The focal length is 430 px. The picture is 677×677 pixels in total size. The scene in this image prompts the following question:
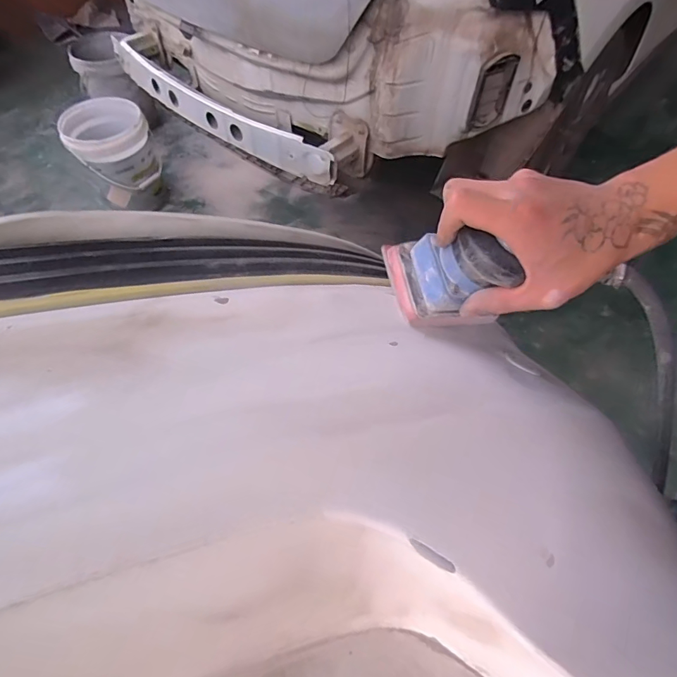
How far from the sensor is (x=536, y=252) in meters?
0.29

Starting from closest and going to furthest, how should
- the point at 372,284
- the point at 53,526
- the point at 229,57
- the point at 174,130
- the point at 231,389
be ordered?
the point at 53,526 < the point at 231,389 < the point at 372,284 < the point at 229,57 < the point at 174,130

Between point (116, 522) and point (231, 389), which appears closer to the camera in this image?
point (116, 522)

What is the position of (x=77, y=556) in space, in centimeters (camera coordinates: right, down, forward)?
(-10.6, 8.8, 17.4)

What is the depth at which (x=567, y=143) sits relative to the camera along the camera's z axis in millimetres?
1632

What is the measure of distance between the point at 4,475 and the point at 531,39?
1.26 metres

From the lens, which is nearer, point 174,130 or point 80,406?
point 80,406

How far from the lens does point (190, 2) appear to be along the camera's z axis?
3.574 ft

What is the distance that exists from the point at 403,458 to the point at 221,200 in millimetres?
1829

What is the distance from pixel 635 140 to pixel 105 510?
252.2cm

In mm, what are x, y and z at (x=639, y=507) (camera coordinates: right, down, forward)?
(216, 121, 308)

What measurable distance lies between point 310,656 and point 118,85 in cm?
212.8

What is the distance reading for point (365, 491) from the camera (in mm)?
220

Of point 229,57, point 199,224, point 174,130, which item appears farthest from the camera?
point 174,130

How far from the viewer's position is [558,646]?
22.4cm

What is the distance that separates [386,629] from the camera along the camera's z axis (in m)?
0.25

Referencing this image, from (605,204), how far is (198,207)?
170.8cm

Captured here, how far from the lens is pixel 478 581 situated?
8.83 inches

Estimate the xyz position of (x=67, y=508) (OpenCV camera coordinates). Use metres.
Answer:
(-0.116, 0.073, 0.184)

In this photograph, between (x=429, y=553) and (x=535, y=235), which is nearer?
(x=429, y=553)

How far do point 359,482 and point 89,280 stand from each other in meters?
0.22

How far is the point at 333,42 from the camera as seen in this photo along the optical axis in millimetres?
937

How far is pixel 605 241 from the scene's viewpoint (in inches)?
11.38
